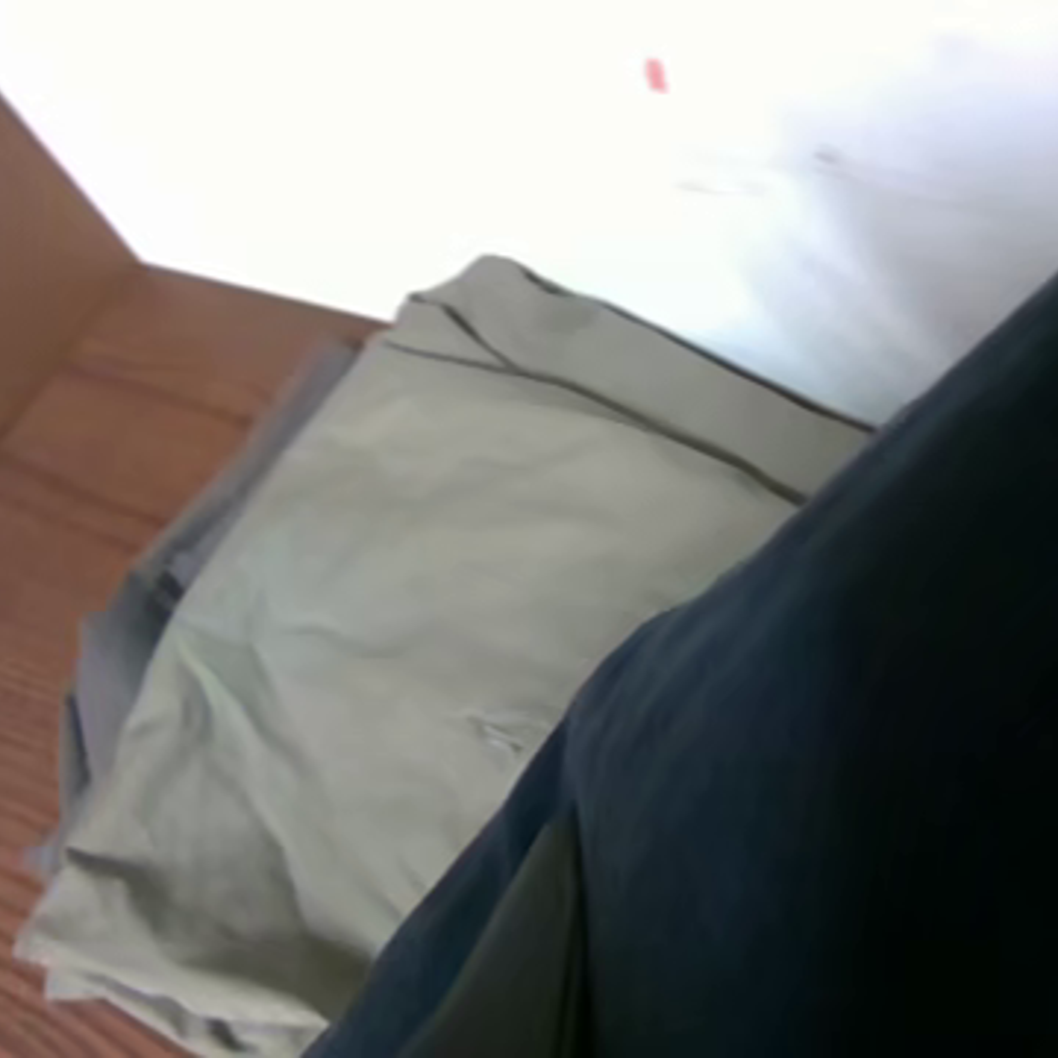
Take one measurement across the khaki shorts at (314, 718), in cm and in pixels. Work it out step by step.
Real size ≈ 30.7 cm
Edges: (58, 997), (669, 334)
Apparent size = sqrt((669 - 58)^2 + (997 - 334)^2) = 902 px
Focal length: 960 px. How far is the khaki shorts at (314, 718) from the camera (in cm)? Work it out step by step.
Distance = focal length * real size / apparent size = 960 * 30.7 / 902 = 32.7 cm
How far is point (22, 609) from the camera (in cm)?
43.7
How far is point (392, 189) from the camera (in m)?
0.382
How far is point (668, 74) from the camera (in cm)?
27.6
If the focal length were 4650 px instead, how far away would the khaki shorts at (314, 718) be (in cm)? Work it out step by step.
Distance = focal length * real size / apparent size = 4650 * 30.7 / 902 = 158.3 cm
